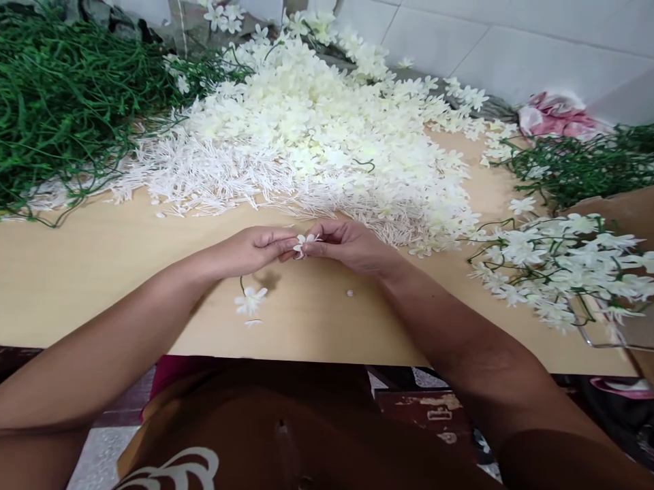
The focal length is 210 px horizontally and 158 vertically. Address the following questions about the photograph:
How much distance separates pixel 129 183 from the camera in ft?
0.771

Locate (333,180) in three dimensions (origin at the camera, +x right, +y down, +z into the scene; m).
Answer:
(0.006, -0.116, 0.297)

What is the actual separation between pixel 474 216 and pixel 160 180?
443 millimetres

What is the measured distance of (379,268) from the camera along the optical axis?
8.96 inches

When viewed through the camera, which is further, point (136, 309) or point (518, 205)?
point (518, 205)

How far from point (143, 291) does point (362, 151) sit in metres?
0.357

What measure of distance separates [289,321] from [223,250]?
129 mm

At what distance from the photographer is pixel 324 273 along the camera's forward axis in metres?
0.264

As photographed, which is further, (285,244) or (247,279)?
(247,279)

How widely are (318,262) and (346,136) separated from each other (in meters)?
0.251

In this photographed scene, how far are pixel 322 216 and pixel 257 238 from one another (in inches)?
4.84

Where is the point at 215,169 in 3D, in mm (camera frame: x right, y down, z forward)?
(-146, -130, 261)

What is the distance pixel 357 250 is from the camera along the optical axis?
0.215 metres

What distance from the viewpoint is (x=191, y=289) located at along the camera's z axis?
0.173m

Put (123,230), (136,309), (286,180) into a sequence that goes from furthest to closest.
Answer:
1. (286,180)
2. (123,230)
3. (136,309)

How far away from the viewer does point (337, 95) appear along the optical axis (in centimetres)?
32.9

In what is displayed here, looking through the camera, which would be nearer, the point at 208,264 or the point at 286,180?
the point at 208,264

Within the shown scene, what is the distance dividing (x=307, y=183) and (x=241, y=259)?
17.6 centimetres

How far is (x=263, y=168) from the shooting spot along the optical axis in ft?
0.945

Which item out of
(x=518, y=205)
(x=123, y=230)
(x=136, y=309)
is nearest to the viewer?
(x=136, y=309)

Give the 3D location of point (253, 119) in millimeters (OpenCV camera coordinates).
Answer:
(-98, -220, 272)

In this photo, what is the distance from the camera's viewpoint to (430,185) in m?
0.370

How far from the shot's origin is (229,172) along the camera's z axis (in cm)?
27.3
